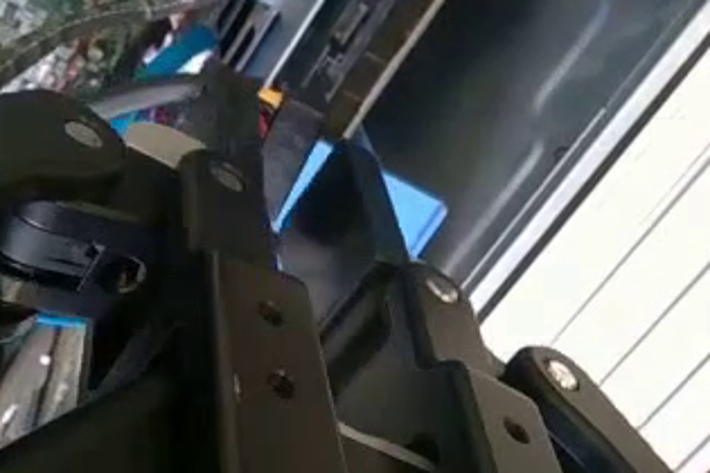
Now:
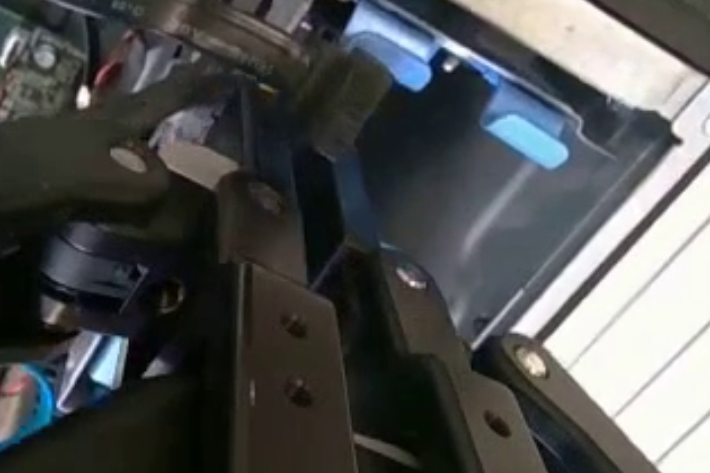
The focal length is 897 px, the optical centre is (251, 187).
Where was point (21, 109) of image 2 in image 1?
[94, 30]
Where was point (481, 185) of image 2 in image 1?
[548, 54]
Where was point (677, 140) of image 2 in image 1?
out of view
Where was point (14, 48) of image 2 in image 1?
out of view
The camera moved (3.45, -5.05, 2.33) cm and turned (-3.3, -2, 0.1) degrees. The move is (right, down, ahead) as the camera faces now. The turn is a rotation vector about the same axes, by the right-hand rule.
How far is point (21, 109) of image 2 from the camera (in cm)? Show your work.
In image 1: (94, 30)
Lens distortion: small
Without the rotation = (94, 30) rotated by (3.3, 2, -0.1) degrees = (124, -23)
Disparity in y = -23 − 109 = -132 px
Pixels from centre = -23 − 187 = -210 px
Depth = (focal length × move down − pixels from centre × move ahead) ÷ disparity = (897 × (-5.05) − (-210) × 2.33) ÷ (-132) = (-4529.85 − (-489.3)) ÷ (-132) = -4040.55 ÷ (-132) = 30.6 cm
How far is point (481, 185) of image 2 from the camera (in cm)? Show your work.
In image 1: (548, 54)
Lens distortion: small
Without the rotation = (548, 54) rotated by (3.3, 2, -0.1) degrees = (586, -2)
Disparity in y = -2 − 185 = -187 px
Pixels from centre = -2 − 187 = -189 px
Depth = (focal length × move down − pixels from centre × move ahead) ÷ disparity = (897 × (-5.05) − (-189) × 2.33) ÷ (-187) = (-4529.85 − (-440.37)) ÷ (-187) = -4089.48 ÷ (-187) = 21.9 cm
